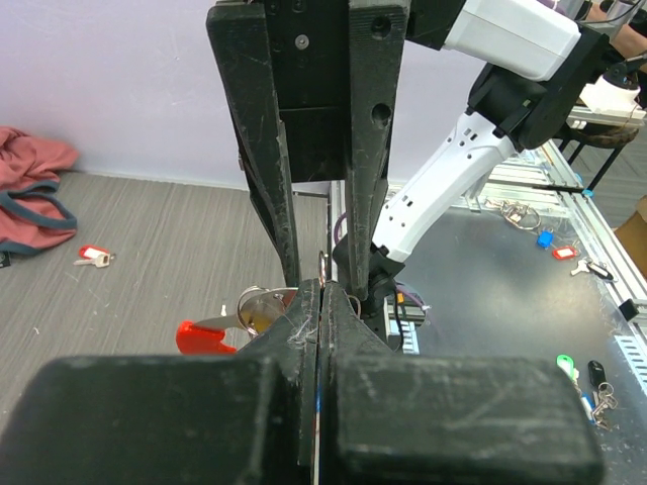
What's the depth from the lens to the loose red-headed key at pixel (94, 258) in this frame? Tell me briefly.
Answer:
Somewhere near 613mm.
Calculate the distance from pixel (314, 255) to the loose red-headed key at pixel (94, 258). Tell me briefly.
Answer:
Best guess: 349mm.
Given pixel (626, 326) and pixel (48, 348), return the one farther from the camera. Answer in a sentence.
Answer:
Pixel (626, 326) lies farther out.
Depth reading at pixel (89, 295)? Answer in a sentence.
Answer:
The camera is 571mm from pixel (89, 295).
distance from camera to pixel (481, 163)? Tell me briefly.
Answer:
445mm.
